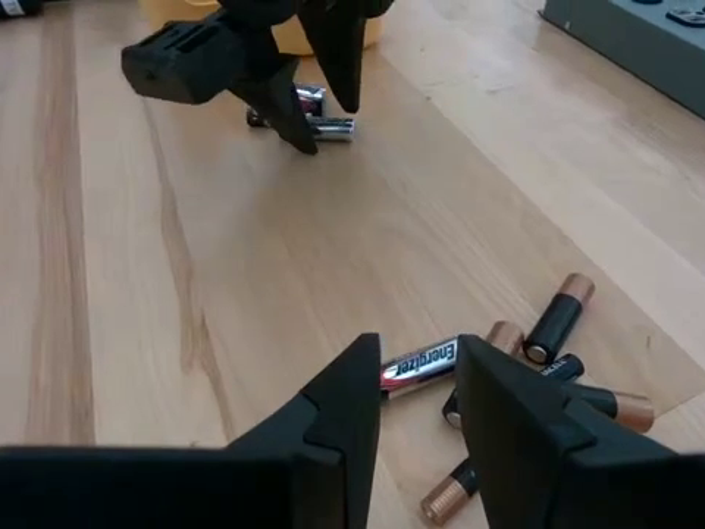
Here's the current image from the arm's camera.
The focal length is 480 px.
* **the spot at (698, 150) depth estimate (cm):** 30.3
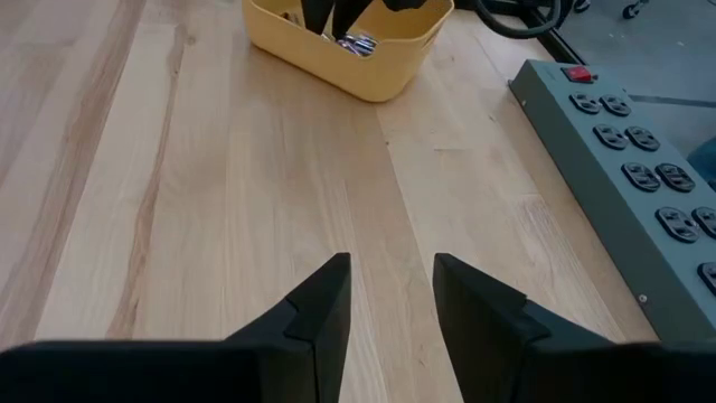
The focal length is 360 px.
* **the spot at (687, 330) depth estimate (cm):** 25.1
